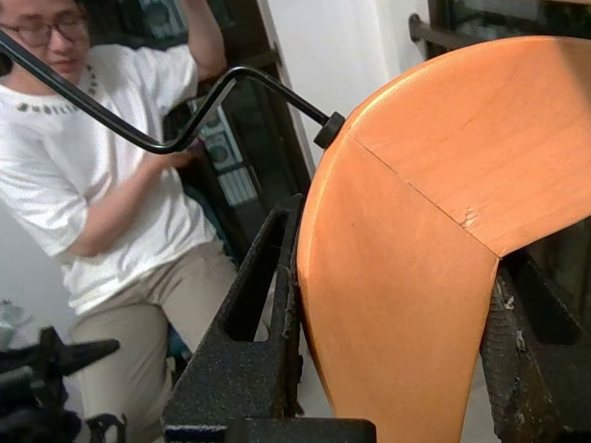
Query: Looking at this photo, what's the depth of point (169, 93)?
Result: 1227 mm
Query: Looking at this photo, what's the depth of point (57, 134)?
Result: 1070 mm
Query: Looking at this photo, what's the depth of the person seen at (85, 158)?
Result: 1111 mm
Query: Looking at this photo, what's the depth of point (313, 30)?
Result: 1328 mm
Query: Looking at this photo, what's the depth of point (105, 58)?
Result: 1168 mm
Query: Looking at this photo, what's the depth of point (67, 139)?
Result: 1083 mm
